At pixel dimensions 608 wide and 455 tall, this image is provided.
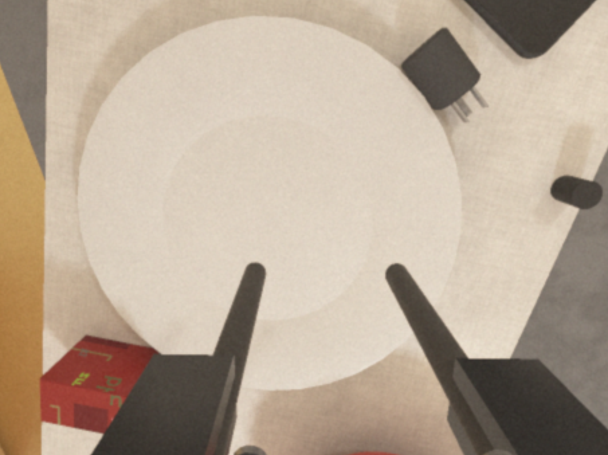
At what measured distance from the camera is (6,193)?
105.9 cm

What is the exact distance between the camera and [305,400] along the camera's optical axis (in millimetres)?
311

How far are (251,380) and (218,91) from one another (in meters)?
0.211

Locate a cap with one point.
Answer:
[576,192]

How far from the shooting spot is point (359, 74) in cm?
22.7

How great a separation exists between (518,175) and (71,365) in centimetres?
33.6

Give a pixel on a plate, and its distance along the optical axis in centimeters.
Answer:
(273,189), 25.8 centimeters

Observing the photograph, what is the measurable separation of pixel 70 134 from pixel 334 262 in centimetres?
20.4

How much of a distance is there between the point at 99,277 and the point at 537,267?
312mm

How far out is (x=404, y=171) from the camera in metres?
0.245

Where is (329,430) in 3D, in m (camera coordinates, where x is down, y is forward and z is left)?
(0.172, 0.319, -0.022)

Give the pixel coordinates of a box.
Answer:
[91, 383]

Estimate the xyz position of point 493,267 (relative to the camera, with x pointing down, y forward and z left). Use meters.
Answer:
(0.029, 0.272, -0.134)

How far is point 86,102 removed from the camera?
0.823 ft

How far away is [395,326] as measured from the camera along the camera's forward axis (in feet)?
0.896

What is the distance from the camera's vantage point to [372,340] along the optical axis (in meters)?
0.277

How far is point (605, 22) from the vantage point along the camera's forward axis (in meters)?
0.227

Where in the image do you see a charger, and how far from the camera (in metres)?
(444, 74), 0.211 metres
